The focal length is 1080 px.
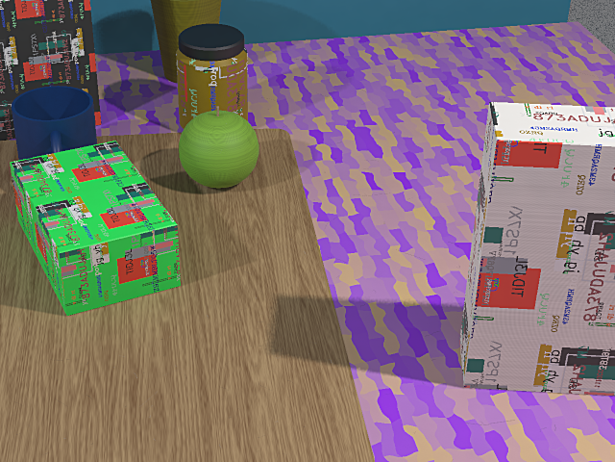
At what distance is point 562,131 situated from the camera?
0.754m

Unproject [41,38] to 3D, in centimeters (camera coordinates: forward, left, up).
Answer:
(114.8, 28.2, 20.4)

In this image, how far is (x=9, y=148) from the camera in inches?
46.30

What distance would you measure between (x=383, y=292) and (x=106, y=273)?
0.806 feet

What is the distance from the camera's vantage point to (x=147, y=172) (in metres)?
1.139

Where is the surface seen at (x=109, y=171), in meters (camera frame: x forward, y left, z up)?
(1.006, 0.185, 0.055)

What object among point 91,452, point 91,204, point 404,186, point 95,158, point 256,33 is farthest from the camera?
point 256,33

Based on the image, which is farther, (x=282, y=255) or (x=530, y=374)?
(x=282, y=255)

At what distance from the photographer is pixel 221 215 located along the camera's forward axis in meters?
1.072

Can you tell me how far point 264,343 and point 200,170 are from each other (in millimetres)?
242

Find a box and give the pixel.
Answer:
(95,226)

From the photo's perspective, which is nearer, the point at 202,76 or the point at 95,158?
the point at 95,158

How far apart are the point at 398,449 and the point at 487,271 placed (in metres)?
0.147

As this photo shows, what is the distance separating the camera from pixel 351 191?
1117 mm

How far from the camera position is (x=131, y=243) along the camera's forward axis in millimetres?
922

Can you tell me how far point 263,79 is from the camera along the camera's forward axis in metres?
1.338

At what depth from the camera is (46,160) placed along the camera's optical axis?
1.022m

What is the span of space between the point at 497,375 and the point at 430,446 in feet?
0.286
